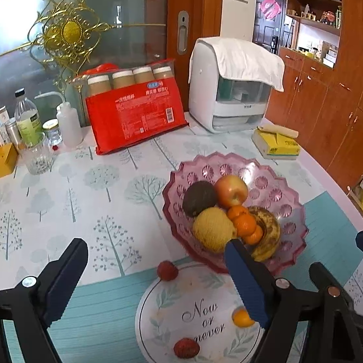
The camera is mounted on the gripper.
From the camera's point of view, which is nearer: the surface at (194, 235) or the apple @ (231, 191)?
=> surface at (194, 235)
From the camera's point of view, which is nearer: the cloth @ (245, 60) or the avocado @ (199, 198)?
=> avocado
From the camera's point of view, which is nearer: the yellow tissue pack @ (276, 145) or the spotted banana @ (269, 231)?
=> spotted banana
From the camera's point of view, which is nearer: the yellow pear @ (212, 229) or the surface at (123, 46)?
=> yellow pear @ (212, 229)
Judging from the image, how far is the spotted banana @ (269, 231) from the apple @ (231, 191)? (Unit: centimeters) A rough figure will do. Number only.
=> 10
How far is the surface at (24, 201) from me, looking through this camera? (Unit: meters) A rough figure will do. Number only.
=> 0.35
